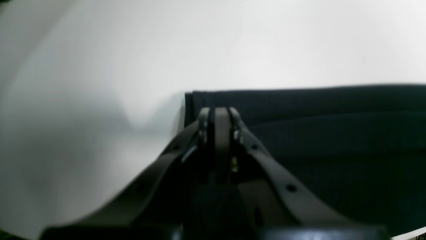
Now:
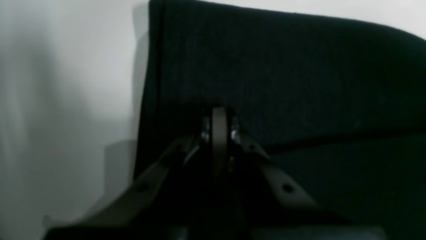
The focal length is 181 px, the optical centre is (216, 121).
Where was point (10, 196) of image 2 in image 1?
[95, 202]
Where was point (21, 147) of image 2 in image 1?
[103, 170]
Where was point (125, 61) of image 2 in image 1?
[162, 116]
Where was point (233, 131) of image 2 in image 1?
on the gripper
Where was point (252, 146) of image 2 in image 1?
on the gripper
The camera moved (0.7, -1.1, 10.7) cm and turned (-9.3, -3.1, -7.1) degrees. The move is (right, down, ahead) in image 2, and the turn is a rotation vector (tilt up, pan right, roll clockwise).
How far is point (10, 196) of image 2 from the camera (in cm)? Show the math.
In image 1: (95, 202)
Lens distortion: too large to triangulate
Estimated depth ≈ 12.6 cm
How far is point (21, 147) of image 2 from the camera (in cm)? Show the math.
In image 1: (103, 170)
Lens distortion: too large to triangulate
Estimated depth ≈ 12.3 cm
